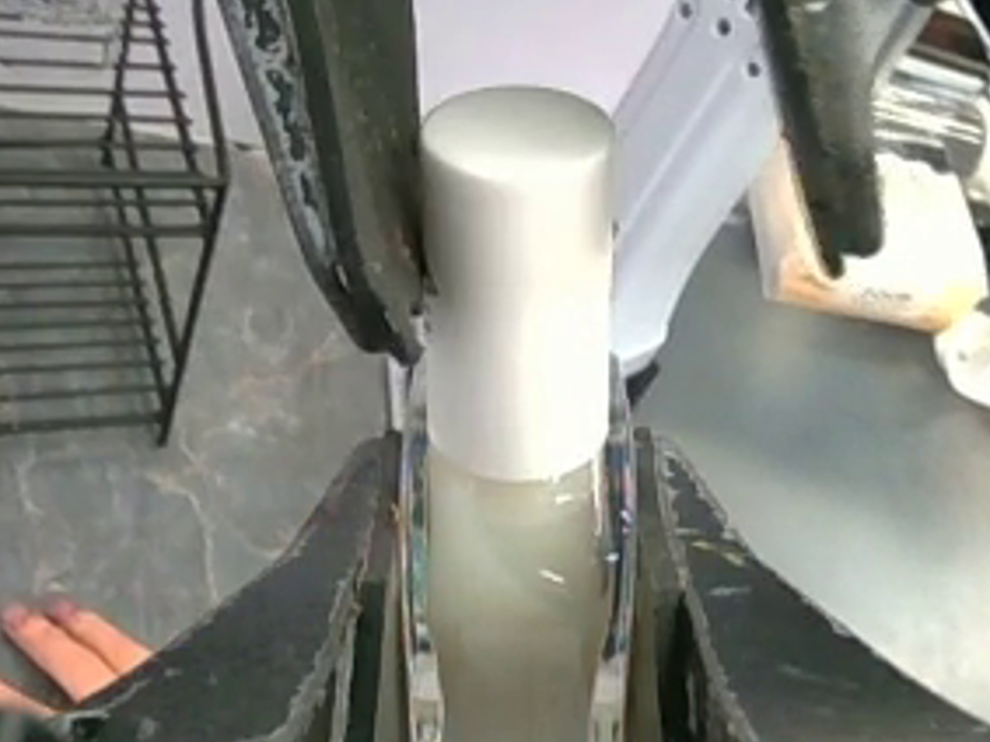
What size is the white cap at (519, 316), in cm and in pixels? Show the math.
Real size: about 3.1 cm
Opposite edges: (519, 89), (519, 477)
Size in pixels = 477 - 89 = 388 px
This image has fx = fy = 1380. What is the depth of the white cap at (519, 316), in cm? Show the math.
Depth = focal length * real size / size in pixels = 1380 * 3.1 / 388 = 11.0 cm
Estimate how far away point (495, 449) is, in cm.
11.2
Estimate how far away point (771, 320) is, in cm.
87.2
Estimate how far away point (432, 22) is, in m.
0.85
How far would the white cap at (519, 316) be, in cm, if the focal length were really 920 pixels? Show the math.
Depth = focal length * real size / size in pixels = 920 * 3.1 / 388 = 7.4 cm
